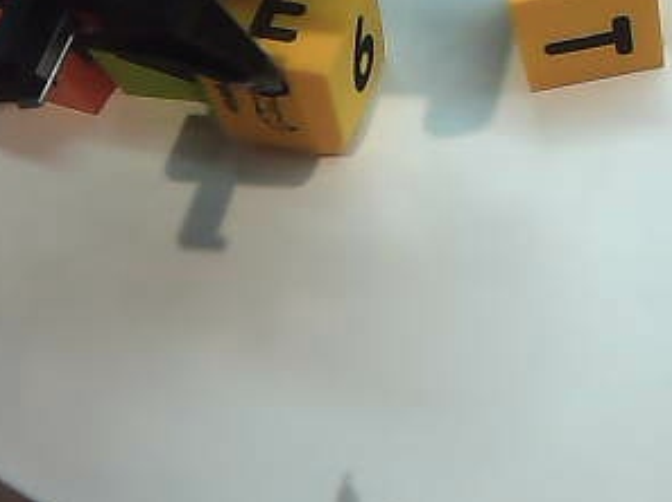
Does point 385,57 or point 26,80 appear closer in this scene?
point 26,80

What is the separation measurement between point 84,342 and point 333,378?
96 mm

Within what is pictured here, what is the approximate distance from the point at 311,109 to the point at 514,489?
0.477 ft

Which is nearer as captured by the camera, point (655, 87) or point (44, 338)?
point (655, 87)

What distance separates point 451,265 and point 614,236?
0.183 ft

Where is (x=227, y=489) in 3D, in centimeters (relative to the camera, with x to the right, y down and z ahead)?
(-3.3, 7.4, 33.9)

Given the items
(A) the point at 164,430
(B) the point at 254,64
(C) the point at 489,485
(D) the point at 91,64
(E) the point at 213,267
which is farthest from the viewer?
(D) the point at 91,64

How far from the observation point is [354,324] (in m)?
0.351

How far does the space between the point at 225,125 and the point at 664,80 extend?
163 millimetres

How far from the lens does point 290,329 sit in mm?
358

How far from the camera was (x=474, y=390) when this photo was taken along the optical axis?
327 mm

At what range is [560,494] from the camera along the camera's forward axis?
0.995ft

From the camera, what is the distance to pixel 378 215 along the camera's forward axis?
0.368 meters

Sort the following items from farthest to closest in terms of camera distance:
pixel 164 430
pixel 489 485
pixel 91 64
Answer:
pixel 91 64 → pixel 164 430 → pixel 489 485

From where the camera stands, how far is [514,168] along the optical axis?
35.9 cm

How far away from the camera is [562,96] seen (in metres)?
0.366

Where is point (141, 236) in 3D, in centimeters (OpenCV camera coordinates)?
(-7.2, -0.6, 39.8)

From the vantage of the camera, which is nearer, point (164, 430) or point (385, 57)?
point (164, 430)

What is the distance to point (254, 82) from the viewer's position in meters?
0.343

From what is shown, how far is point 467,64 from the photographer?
0.386 metres

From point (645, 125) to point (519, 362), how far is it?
0.317ft

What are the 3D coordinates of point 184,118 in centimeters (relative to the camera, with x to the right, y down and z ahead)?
(-6.0, -5.3, 41.9)

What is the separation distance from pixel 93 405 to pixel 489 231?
14.6cm
